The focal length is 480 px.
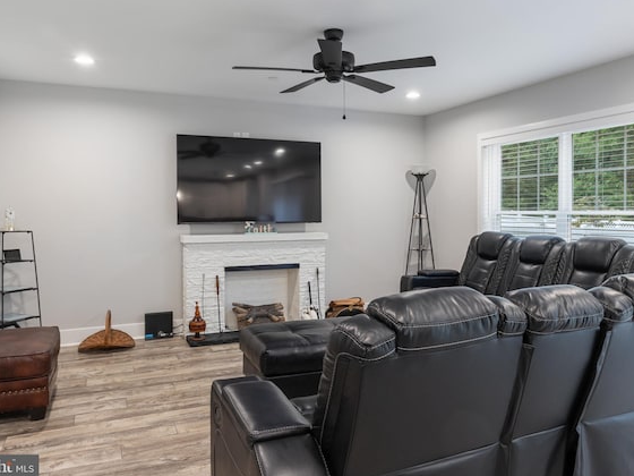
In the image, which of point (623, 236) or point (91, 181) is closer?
point (623, 236)

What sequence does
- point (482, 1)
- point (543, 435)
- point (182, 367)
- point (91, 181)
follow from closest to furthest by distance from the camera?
point (543, 435) → point (482, 1) → point (182, 367) → point (91, 181)

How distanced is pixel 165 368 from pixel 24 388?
1306mm

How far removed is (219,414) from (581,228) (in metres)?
4.25

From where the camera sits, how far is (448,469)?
1517mm

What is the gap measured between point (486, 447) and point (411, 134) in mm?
5558

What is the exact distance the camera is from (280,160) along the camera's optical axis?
5.85 meters

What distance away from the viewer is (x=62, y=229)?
5.03 m

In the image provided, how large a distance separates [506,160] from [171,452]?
4.72 m

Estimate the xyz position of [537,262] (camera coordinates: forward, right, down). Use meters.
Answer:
(4.27, 1.95, 0.22)

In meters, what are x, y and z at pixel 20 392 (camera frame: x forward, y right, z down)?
(3.07, -1.86, 0.97)

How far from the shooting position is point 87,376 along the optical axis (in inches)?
159

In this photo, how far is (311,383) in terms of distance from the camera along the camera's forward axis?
10.2 feet

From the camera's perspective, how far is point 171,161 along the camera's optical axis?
214 inches

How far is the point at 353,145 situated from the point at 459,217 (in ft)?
5.41

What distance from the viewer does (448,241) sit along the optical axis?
21.1 ft

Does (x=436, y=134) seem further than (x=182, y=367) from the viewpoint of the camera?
Yes

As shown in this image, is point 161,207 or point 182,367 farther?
point 161,207

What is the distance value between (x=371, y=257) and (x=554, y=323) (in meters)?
4.97

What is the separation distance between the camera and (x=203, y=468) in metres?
2.55

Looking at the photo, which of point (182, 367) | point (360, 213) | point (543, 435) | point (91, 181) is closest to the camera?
point (543, 435)

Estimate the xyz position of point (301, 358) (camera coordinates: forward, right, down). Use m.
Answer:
(3.06, -0.10, 0.76)

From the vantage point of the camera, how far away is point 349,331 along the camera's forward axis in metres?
1.34
